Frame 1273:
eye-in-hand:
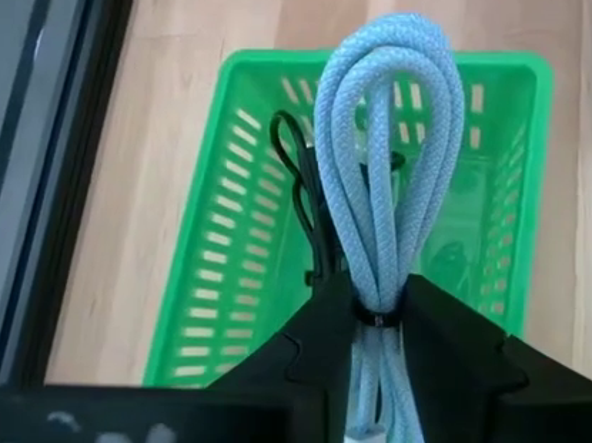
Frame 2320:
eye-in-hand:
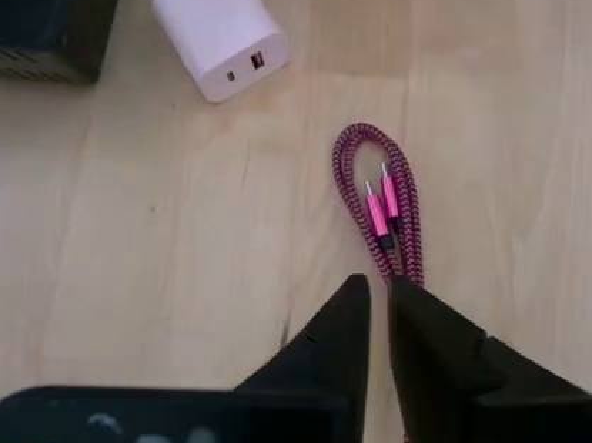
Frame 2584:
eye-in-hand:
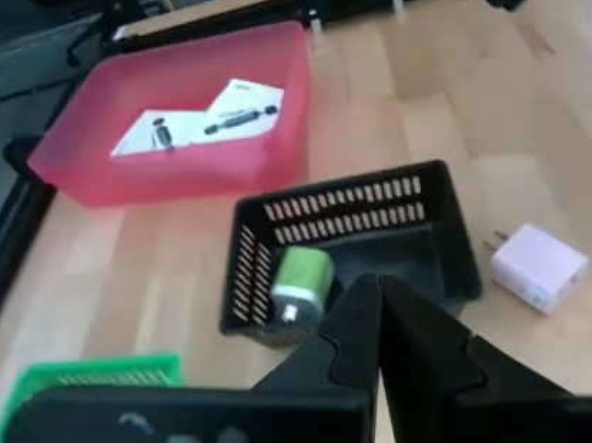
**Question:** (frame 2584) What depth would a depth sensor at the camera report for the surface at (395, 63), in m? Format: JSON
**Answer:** {"estimate_m": 0.500}

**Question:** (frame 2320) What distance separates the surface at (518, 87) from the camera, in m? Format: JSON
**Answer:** {"estimate_m": 0.197}

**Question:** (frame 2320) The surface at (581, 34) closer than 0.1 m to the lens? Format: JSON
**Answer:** {"estimate": false}

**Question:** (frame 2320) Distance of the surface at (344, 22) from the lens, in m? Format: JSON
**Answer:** {"estimate_m": 0.211}

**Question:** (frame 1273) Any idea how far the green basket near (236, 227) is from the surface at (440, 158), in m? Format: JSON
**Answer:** {"estimate_m": 0.113}

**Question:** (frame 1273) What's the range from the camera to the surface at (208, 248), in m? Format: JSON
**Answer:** {"estimate_m": 0.173}

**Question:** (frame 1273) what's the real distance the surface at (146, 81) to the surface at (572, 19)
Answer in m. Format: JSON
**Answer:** {"estimate_m": 0.215}

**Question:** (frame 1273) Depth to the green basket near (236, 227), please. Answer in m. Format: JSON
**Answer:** {"estimate_m": 0.185}

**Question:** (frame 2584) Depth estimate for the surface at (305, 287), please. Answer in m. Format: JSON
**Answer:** {"estimate_m": 0.304}

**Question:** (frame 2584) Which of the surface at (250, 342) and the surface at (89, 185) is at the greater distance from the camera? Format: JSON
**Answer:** {"estimate": "surface at (89, 185)"}

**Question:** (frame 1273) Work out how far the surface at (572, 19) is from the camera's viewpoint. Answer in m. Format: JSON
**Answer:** {"estimate_m": 0.187}

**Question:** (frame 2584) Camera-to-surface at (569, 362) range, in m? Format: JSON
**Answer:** {"estimate_m": 0.257}

